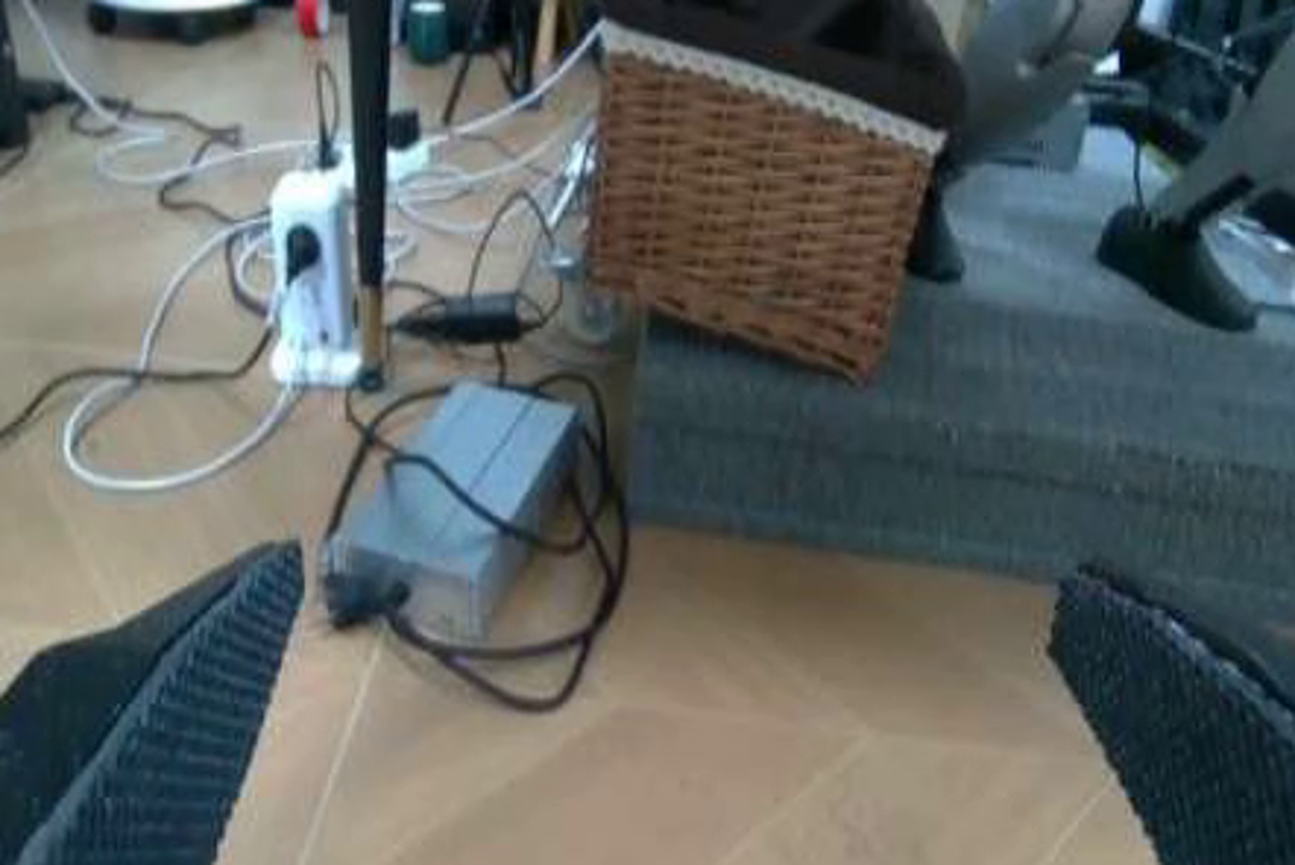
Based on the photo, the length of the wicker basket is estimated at 0.27 meters.
